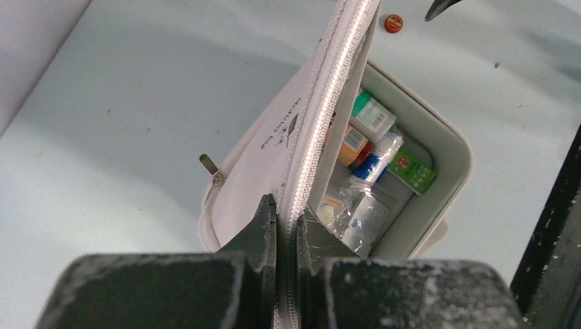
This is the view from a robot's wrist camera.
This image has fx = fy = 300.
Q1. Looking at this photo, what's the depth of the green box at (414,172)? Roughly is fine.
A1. 382 millimetres

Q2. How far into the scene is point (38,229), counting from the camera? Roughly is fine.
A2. 381 millimetres

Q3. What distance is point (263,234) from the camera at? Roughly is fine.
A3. 93 millimetres

